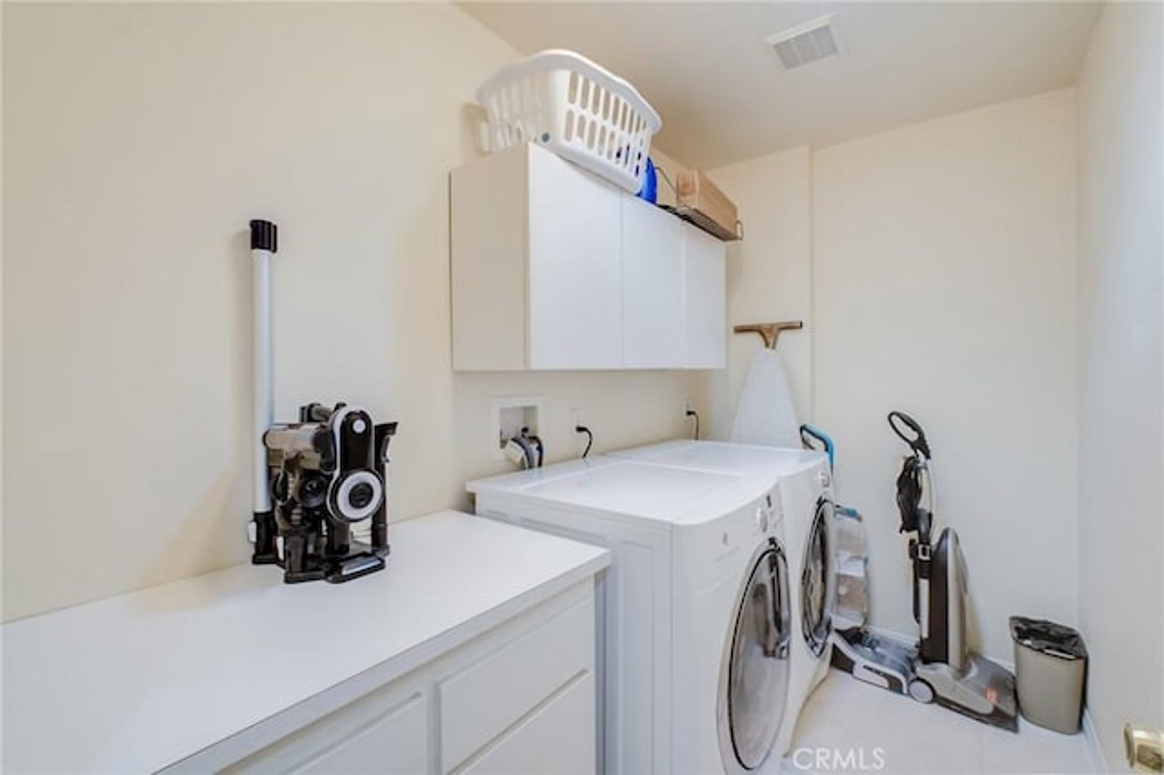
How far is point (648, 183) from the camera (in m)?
1.887
